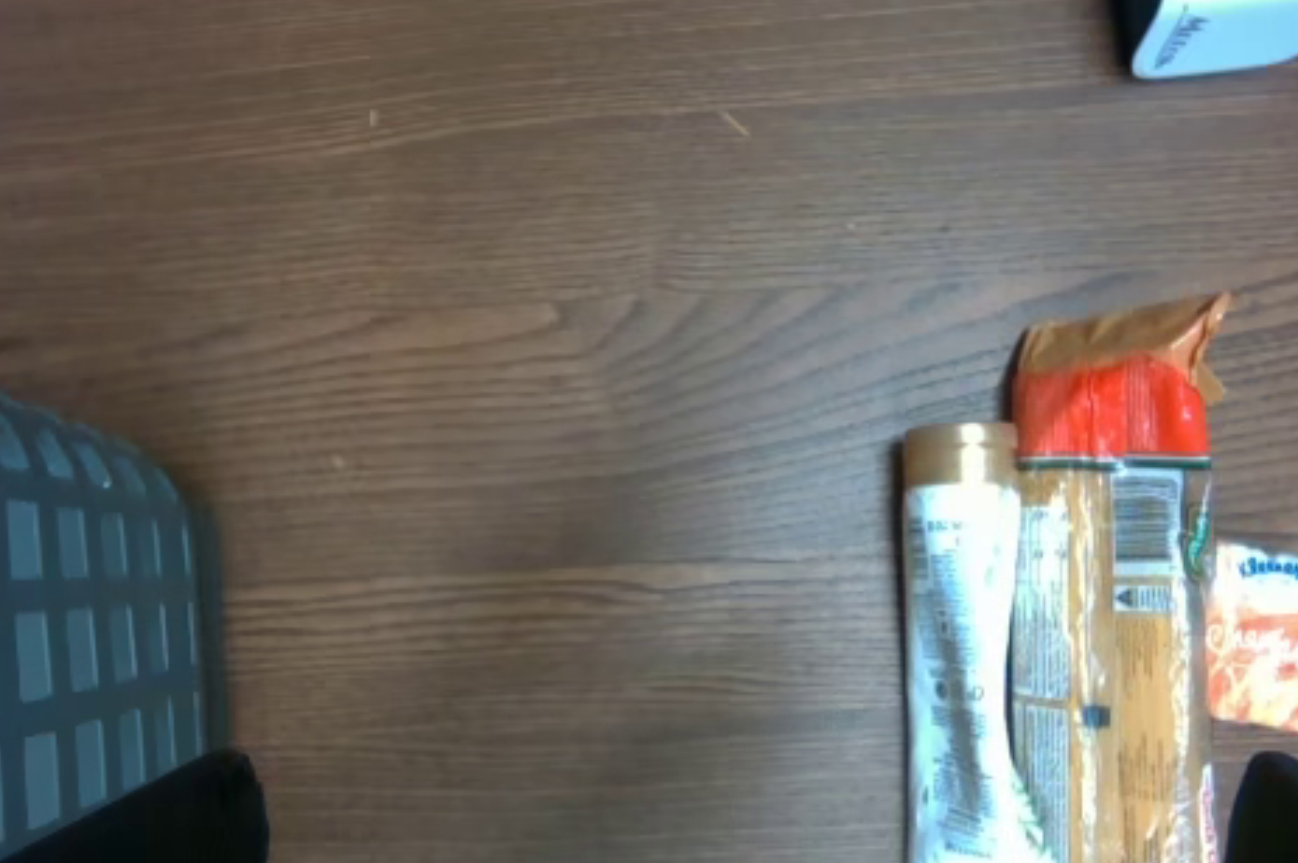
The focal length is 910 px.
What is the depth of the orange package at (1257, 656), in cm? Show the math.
Real span ≈ 7.1 cm
Endpoints: (1250, 720), (1269, 553)
Apparent span = √((1269 − 1250)² + (720 − 553)²) = 168 px
Distance from the camera = focal length × real span ÷ apparent span = 910 × 7.1 ÷ 168 = 38.5 cm
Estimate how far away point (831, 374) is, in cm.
42.1
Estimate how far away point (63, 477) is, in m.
0.297
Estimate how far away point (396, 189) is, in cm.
43.1
